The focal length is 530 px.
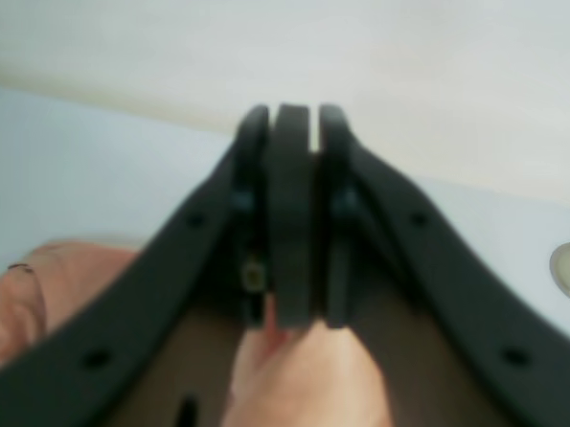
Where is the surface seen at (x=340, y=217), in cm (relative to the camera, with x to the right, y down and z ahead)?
(1.0, 0.1, 9.1)

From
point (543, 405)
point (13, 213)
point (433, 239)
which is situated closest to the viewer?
point (543, 405)

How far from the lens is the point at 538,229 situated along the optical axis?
532 millimetres

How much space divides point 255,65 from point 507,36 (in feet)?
0.908

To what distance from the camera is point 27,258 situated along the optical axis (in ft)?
1.565

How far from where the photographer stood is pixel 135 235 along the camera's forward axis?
507 mm

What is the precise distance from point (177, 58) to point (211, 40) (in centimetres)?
5.4

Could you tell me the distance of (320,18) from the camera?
0.543 m

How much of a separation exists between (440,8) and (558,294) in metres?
0.301

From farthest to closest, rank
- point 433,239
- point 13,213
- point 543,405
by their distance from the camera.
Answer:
point 13,213
point 433,239
point 543,405

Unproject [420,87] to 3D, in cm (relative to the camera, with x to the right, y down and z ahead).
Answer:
(15.4, -14.3, 57.8)

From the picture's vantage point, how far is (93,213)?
521mm

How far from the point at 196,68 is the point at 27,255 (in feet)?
0.922

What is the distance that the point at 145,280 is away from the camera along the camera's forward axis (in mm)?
73

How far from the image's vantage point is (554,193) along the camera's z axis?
2.011 feet

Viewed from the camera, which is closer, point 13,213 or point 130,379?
point 130,379

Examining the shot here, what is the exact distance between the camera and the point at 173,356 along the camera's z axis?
68 millimetres

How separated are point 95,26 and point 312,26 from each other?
0.861 ft

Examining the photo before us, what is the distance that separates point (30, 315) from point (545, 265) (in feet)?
1.532

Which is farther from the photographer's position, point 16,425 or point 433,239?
point 433,239

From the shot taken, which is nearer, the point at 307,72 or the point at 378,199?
the point at 378,199

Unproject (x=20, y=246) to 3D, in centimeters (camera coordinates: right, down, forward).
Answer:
(-24.2, 2.9, 49.8)

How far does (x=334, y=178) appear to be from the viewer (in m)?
0.094
